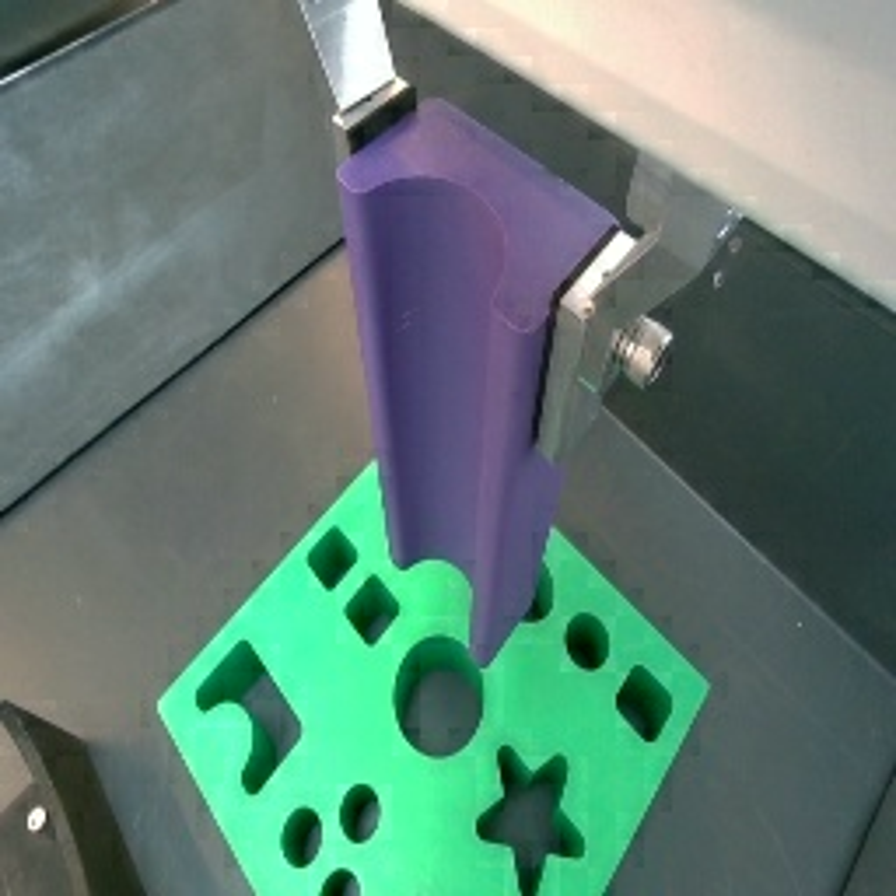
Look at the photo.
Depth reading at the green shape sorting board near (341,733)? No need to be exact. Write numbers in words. Thirty-one centimetres
